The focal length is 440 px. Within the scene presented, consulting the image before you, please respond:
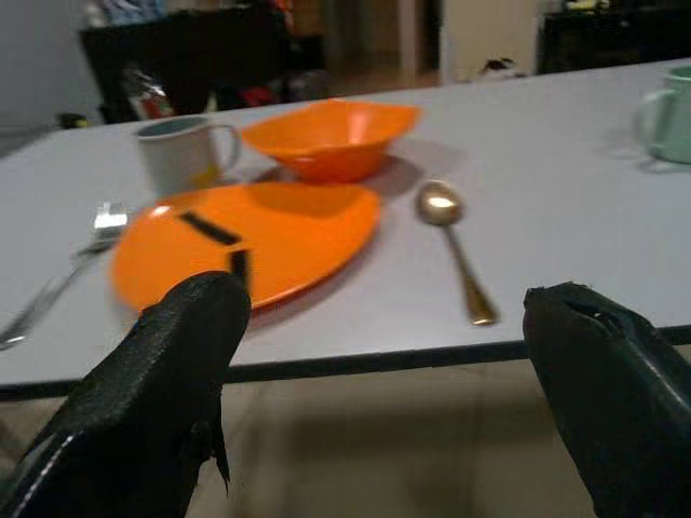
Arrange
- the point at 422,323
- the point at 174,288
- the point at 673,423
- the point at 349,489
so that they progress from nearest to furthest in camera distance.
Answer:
1. the point at 673,423
2. the point at 174,288
3. the point at 422,323
4. the point at 349,489

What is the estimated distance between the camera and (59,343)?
323 millimetres

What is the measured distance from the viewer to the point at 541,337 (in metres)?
0.091

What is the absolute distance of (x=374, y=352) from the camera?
275 mm

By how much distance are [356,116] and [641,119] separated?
1.088ft

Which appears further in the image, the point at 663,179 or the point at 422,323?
the point at 663,179

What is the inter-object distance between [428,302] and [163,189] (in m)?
0.318

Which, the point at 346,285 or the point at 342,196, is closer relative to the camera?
the point at 346,285

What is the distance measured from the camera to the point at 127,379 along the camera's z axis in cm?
6.2

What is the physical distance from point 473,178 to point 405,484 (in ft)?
2.226

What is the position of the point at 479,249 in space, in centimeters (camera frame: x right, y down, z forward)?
(10.5, -0.6, 35.2)

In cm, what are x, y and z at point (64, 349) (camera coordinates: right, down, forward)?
(-20.7, 6.6, 31.8)

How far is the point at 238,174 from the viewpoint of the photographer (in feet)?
1.777

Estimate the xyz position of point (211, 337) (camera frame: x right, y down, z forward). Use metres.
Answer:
(-0.026, 0.015, 0.082)

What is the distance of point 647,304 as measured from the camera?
0.279 metres

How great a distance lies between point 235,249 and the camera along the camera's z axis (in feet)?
1.261

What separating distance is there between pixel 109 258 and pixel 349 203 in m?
0.233

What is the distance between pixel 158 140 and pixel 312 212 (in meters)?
0.175

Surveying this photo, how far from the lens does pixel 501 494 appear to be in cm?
84.1

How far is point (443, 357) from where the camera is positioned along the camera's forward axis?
0.898 ft

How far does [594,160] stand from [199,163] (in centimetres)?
41.7

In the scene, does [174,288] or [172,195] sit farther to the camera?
[172,195]

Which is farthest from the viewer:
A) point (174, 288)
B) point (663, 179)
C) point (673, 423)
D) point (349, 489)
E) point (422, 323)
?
point (349, 489)
